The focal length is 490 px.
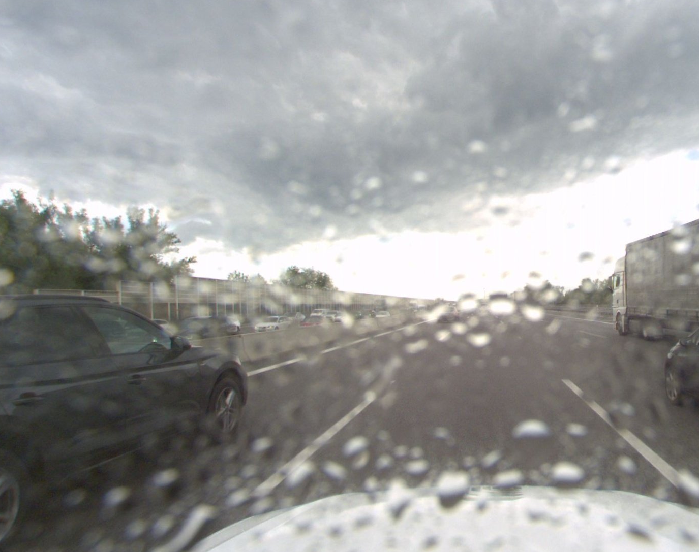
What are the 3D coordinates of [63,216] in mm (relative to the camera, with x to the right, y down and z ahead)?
(-39674, -8207, 84944)

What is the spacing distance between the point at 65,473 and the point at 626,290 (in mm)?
20909

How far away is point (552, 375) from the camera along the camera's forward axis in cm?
981

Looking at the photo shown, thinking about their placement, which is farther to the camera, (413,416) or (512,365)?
(512,365)

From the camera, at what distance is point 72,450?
4.07 meters

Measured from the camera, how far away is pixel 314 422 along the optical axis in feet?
22.5

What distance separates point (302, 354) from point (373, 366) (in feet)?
16.1

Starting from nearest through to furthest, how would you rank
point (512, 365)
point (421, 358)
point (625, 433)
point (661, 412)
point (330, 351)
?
point (625, 433) < point (661, 412) < point (512, 365) < point (421, 358) < point (330, 351)

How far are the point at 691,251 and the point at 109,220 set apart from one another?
92.4 m

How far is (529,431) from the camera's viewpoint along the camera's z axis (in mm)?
5526

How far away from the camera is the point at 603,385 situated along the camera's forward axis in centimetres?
824

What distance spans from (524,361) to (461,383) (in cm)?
413

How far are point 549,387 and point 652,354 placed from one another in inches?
261

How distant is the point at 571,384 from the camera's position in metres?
8.52

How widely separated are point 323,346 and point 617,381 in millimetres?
13397

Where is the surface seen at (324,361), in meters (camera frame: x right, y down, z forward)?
(-0.62, 2.47, 14.92)

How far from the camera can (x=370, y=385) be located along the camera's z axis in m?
9.83

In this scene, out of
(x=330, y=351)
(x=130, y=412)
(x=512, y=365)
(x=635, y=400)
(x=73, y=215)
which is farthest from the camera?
(x=73, y=215)

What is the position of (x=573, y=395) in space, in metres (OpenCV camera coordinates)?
(3.62, 1.94, 7.40)

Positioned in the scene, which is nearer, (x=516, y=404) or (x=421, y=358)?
(x=516, y=404)

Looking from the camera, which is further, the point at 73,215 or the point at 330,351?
the point at 73,215

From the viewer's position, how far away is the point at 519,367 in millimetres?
11383

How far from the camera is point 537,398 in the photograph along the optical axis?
757cm
